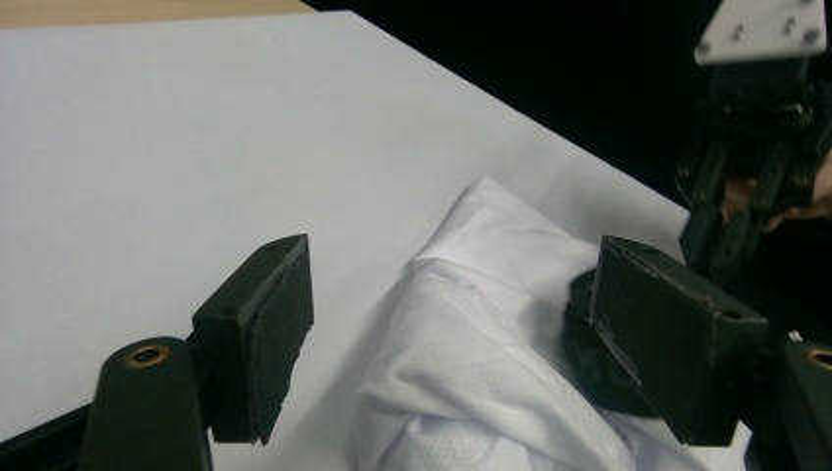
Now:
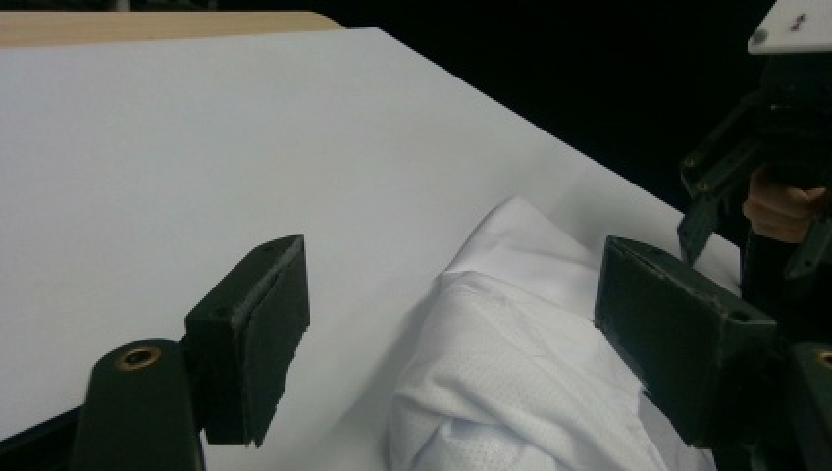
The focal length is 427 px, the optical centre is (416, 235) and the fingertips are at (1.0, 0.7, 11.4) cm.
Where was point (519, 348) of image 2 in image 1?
[488, 337]
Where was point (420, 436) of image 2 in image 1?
[387, 435]
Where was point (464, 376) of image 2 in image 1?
[430, 370]
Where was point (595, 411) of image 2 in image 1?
[568, 396]
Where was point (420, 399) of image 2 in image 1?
[384, 396]
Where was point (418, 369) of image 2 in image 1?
[382, 365]
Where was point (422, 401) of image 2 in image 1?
[386, 398]
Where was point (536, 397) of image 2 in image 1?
[507, 385]
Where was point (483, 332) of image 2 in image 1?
[451, 322]
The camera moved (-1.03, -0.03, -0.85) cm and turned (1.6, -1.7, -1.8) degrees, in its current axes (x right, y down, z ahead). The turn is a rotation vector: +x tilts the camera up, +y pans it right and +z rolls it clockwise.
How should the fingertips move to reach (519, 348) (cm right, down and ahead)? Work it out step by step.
Same point in image 1: (488, 337)
Lens distortion: small
Without the rotation = (488, 337) rotated by (-1.6, 1.7, 1.8) degrees = (498, 353)
Parallax in x = 498 - 519 = -21 px
Pixels from centre = 498 - 416 = 82 px
Depth = (focal length * move right - pixels from centre * move ahead) / parallax = (427 * (-1.03) - 82 * (-0.85)) / (-21) = (-439.81 - (-69.7)) / (-21) = -370.11 / (-21) = 17.6 cm
Right of the camera = (x - centre x) * depth / focal length = (519 - 416) * 17.6 / 427 = 4.2 cm
Down from the camera = (y - centre y) * depth / focal length = (348 - 235) * 17.6 / 427 = 4.7 cm
Offset = (right, down, depth) - fingertips = (4.2, 4.7, 17.6) - (1.0, 0.7, 11.4) = (3.2, 4.0, 6.2) cm
Would closing now pinch that exact spot? no
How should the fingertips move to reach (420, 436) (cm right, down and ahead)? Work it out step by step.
Same point in image 1: (387, 435)
Lens distortion: small
Without the rotation = (387, 435) rotated by (-1.6, 1.7, 1.8) degrees = (393, 449)
Parallax in x = 393 - 420 = -27 px
Pixels from centre = 393 - 416 = -23 px
Depth = (focal length * move right - pixels from centre * move ahead) / parallax = (427 * (-1.03) - (-23) * (-0.85)) / (-27) = (-439.81 - 19.55) / (-27) = -459.36 / (-27) = 17.0 cm
Right of the camera = (x - centre x) * depth / focal length = (420 - 416) * 17.0 / 427 = 0.2 cm
Down from the camera = (y - centre y) * depth / focal length = (436 - 235) * 17.0 / 427 = 8.0 cm
Offset = (right, down, depth) - fingertips = (0.2, 8.0, 17.0) - (1.0, 0.7, 11.4) = (-0.8, 7.3, 5.6) cm
Would closing now pinch that exact spot? no
